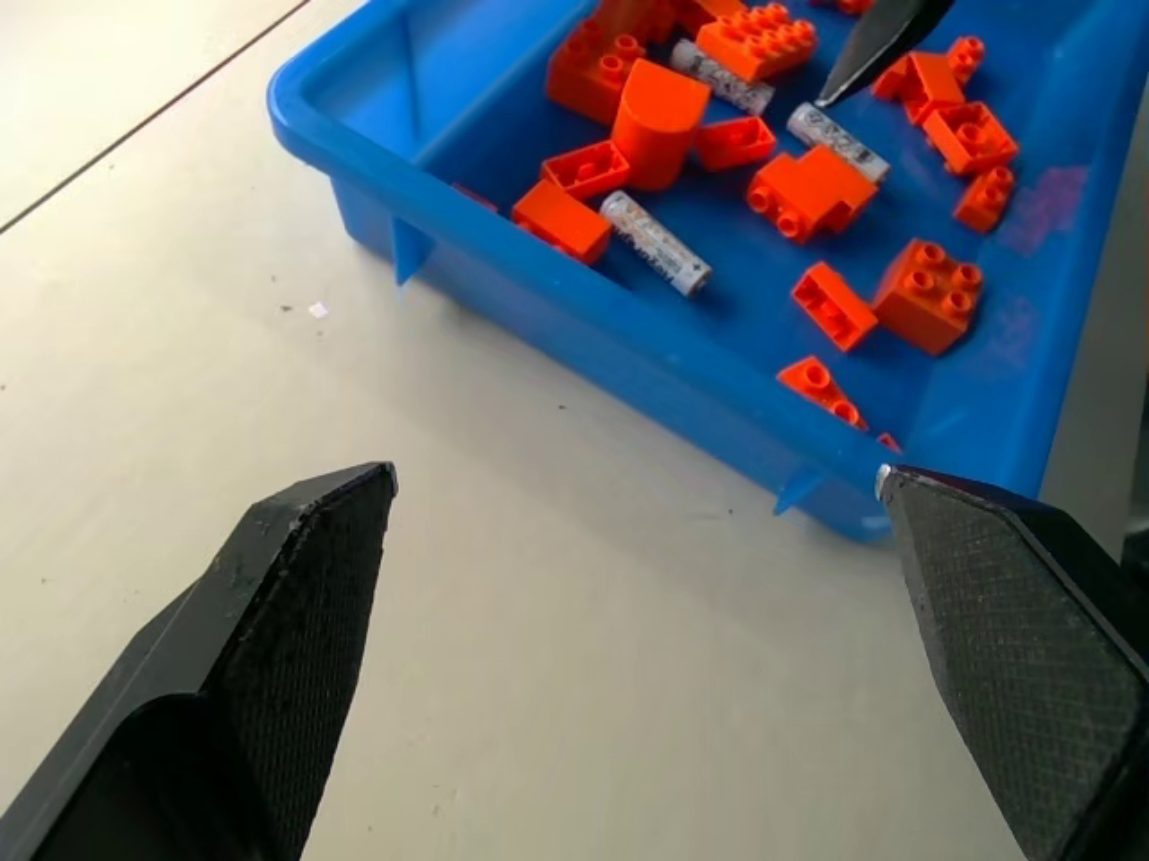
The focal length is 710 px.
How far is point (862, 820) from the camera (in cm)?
18.7
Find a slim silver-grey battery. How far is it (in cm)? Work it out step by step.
Location: (692, 61)
Opposite edges: (674, 52), (767, 105)
Size in the image = sqrt((767 - 674)**2 + (105 - 52)**2) = 107 px
Physical size ~ 4.4 cm
Distance from the camera = focal length * physical size / size in the image = 710 * 4.4 / 107 = 29.2 cm
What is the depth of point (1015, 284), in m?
0.236
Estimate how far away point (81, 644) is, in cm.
16.9
